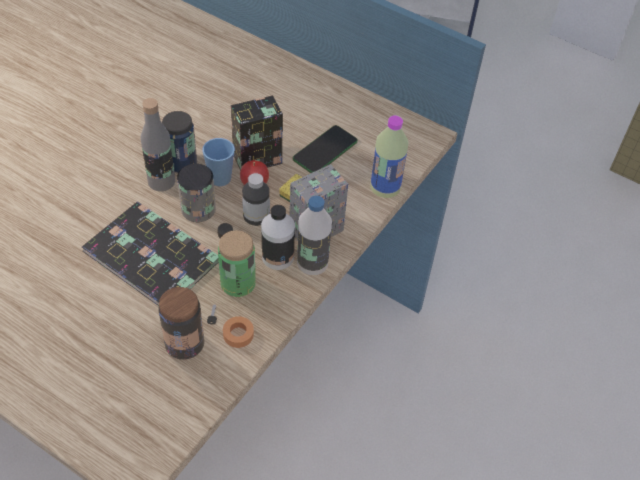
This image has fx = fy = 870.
What depth does the camera see the jar near (181, 138) at in metres? Leave out the unit.
=> 1.83
I'm wondering whether the bottle near (389, 159) is less wide than 0.05m.
=> no
Determine the distance from the bottle near (389, 159) to the jar near (181, 138). Answer in metres. Leave out the unit.
=> 0.44
Range to the bottle near (389, 159) in metres? Leave out the unit.
=> 1.81
